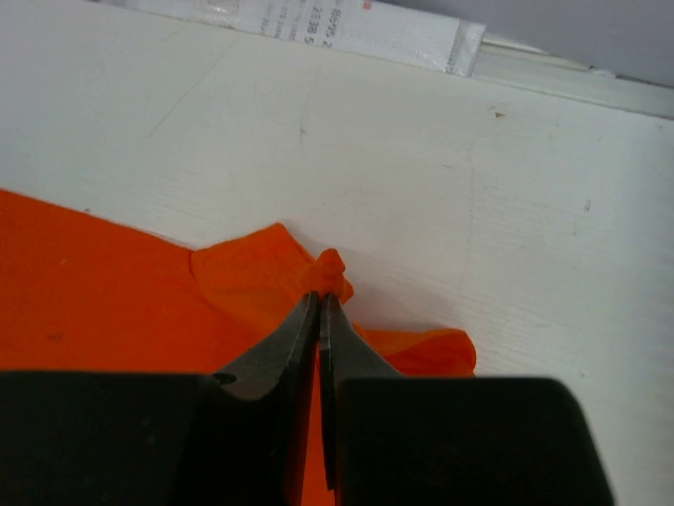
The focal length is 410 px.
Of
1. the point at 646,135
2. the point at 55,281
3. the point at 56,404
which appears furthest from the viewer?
the point at 55,281

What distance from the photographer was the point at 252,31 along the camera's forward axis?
0.331 meters

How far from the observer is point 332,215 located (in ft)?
0.917

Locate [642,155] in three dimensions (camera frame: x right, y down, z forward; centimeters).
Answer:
(19.1, -6.5, 25.5)

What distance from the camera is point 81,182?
31.6cm

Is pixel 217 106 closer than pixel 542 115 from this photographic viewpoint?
No

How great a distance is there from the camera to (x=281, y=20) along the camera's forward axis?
0.326 m

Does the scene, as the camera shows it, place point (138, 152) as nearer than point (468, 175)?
No

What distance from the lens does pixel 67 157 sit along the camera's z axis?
0.322 meters

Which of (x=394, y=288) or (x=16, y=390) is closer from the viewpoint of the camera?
(x=16, y=390)

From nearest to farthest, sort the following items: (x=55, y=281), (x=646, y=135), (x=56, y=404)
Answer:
1. (x=56, y=404)
2. (x=646, y=135)
3. (x=55, y=281)

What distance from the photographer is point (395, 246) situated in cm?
26.9

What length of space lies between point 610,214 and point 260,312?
226mm

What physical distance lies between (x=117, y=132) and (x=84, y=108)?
3.9cm

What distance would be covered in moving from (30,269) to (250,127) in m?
0.198

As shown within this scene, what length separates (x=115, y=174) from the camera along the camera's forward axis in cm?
31.3

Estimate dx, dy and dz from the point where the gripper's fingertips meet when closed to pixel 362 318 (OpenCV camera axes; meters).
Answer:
(0.023, 0.022, 0.116)

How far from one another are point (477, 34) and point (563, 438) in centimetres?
33.1

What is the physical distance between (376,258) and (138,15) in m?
0.283

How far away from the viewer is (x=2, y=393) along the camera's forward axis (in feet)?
0.111

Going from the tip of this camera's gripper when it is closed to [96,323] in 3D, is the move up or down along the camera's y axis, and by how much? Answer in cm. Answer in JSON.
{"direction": "down", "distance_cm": 2.9}

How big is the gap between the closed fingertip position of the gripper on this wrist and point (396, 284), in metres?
0.124

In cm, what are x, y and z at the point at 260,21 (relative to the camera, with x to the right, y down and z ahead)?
(-6.2, -19.1, 33.0)

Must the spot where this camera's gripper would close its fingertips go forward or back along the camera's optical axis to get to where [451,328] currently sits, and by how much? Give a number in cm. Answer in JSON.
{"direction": "forward", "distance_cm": 10.6}

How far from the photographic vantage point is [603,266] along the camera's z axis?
0.248m

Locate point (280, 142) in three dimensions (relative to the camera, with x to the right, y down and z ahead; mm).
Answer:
(-41, -83, 295)

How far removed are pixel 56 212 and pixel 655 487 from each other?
43.3cm
